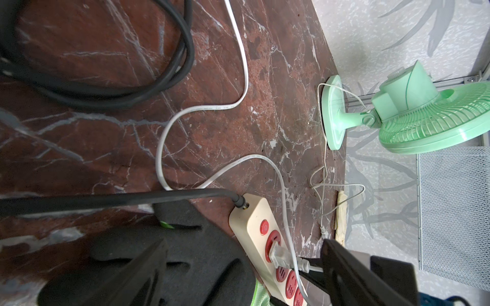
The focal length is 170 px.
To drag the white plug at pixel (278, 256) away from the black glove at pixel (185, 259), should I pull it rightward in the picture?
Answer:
yes
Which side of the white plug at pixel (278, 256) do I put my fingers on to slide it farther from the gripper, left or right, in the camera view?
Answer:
left
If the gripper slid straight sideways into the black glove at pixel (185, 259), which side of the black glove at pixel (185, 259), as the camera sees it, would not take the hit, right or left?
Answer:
left
